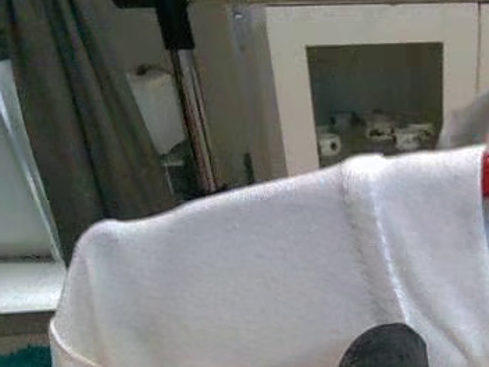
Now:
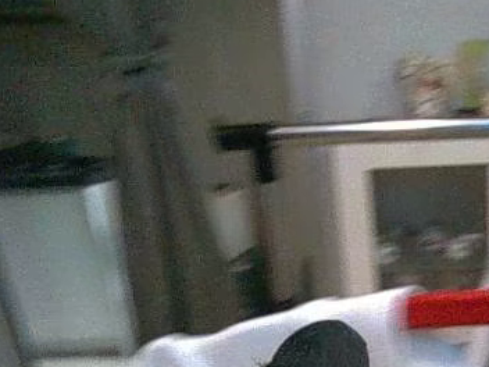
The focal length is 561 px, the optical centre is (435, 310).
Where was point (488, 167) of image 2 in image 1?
[438, 45]
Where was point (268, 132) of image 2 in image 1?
out of view
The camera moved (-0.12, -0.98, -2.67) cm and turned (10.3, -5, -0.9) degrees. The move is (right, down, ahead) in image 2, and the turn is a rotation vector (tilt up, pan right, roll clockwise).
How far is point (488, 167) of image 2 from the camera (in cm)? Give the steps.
Same point in image 1: (438, 45)
Lens distortion: small
Corrected for the turn = (438, 45) rotated by (-10.3, 5, 0.9) degrees = (489, 159)
Parallax in y = 159 - 167 = -8 px, too small to triangulate
Depth ≈ 98.8 cm
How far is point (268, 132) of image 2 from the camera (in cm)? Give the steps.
Same point in image 1: out of view, so can't triangulate
Depth ≈ 53.0 cm
